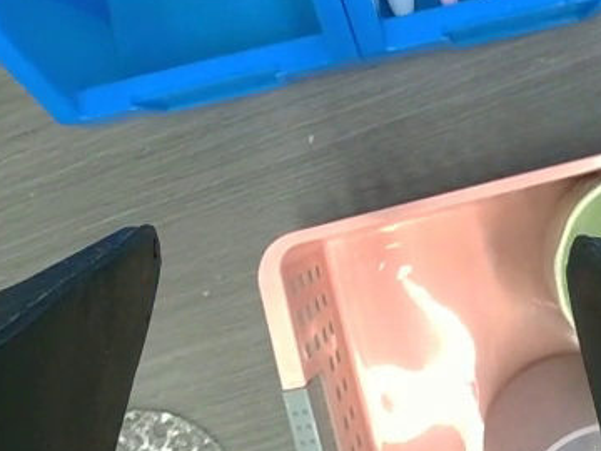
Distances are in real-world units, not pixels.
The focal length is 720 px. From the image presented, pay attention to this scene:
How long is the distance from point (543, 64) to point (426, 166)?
0.082 meters

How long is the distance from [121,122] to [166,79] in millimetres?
76

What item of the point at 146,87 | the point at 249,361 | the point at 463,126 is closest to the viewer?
the point at 146,87

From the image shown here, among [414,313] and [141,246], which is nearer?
[141,246]

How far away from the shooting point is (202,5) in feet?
1.303

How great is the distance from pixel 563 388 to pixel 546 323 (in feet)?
0.157

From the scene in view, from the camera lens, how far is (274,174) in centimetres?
39.8

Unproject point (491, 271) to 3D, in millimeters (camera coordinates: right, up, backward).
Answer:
(101, -24, -374)

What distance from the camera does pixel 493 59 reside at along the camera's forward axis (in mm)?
370

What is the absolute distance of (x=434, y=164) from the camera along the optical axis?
1.246ft

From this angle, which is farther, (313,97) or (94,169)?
(94,169)

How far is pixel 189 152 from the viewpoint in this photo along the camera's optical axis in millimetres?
407

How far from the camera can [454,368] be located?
38.2 cm

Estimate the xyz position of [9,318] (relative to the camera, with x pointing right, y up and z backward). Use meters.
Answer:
(-0.038, -0.012, -0.101)

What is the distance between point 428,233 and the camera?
1.243 feet

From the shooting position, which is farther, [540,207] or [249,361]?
[249,361]

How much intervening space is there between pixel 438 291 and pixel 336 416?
85mm

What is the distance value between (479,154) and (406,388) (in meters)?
0.130

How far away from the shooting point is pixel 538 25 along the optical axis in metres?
0.336

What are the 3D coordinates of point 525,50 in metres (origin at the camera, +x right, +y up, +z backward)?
(0.119, 0.092, -0.366)

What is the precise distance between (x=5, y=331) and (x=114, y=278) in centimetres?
3.5

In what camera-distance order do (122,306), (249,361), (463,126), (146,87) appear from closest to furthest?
(122,306) → (146,87) → (463,126) → (249,361)

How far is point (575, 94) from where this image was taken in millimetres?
362
